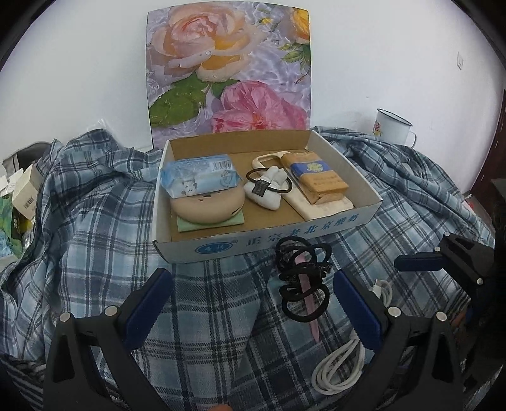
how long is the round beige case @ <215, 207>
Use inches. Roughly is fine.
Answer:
It's about 3 in long.
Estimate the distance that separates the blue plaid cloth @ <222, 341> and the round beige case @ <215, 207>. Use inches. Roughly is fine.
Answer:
Approximately 5 in.
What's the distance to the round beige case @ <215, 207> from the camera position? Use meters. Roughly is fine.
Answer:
0.19 m, roughly.
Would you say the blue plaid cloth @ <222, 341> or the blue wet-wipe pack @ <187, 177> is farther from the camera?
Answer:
The blue wet-wipe pack is the farther one.
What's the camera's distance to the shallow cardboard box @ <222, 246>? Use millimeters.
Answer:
It's about 162 mm away.
